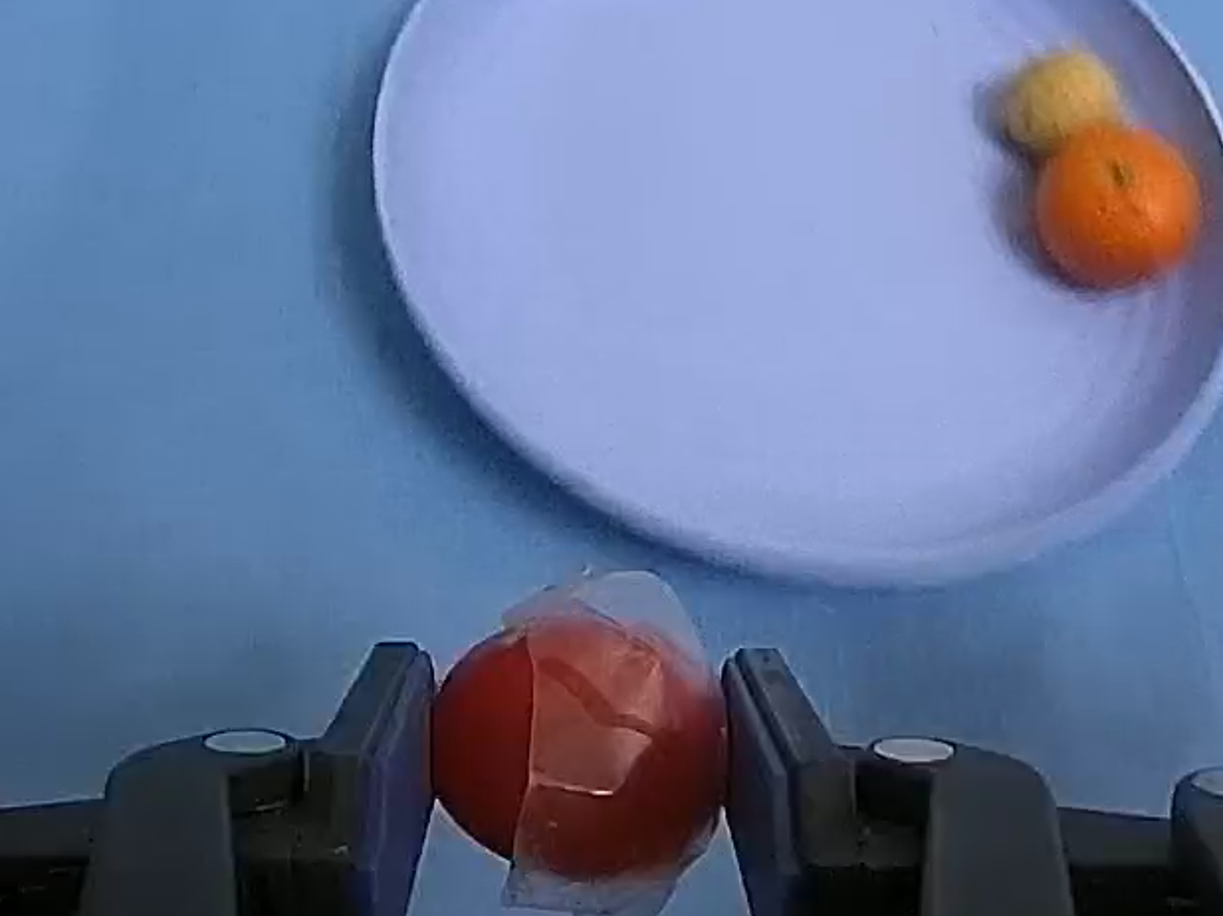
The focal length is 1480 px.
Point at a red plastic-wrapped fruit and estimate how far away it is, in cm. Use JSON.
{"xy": [581, 750], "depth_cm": 12.9}
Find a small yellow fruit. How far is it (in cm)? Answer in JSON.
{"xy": [1061, 96], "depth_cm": 33.6}
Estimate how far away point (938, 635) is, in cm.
29.2
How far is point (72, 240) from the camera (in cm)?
32.4
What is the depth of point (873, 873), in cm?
9.7
